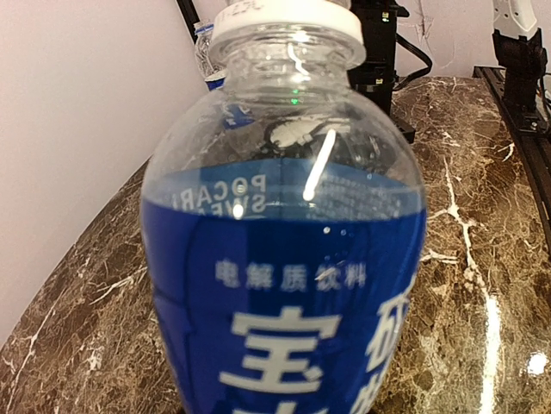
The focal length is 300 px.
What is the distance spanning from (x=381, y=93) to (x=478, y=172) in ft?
0.645

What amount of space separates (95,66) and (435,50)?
2.512ft

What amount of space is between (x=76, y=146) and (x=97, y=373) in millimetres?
433

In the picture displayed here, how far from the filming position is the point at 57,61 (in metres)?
0.427

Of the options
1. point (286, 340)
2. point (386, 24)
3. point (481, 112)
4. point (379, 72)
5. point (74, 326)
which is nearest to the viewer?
point (286, 340)

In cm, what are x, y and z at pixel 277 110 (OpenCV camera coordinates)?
(0.2, -2.0, 5.9)

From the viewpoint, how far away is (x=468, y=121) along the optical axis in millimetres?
391

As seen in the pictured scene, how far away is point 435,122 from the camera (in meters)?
0.411

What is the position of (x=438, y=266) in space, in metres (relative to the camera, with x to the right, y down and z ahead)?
(0.163, 0.056, 0.248)

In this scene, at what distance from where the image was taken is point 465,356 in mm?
180

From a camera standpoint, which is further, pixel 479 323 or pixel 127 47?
pixel 127 47

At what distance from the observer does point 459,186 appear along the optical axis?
306 millimetres

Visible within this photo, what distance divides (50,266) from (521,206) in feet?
2.442

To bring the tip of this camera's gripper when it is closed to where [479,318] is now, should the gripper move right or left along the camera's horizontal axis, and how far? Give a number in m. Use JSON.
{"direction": "right", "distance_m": 0.179}

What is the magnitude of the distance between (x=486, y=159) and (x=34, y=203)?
73.5 cm

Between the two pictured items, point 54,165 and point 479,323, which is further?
point 54,165

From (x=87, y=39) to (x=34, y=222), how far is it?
0.389m

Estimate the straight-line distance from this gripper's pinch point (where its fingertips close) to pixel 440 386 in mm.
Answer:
174

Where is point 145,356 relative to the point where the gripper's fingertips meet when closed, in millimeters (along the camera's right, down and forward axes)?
(-133, 104, 176)

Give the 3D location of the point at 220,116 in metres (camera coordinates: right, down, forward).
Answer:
(-0.010, -0.019, 0.061)

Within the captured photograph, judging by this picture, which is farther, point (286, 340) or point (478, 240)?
point (478, 240)

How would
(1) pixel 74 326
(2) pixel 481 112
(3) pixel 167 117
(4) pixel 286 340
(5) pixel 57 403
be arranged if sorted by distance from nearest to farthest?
(4) pixel 286 340 → (5) pixel 57 403 → (1) pixel 74 326 → (2) pixel 481 112 → (3) pixel 167 117

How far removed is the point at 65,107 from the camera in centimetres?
46.4

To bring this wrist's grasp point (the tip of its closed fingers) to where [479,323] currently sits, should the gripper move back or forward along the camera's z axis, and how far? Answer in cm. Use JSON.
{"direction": "forward", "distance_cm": 10.1}

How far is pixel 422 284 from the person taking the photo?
0.793ft

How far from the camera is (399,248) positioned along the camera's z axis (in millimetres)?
52

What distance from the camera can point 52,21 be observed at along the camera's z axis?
39.4 centimetres
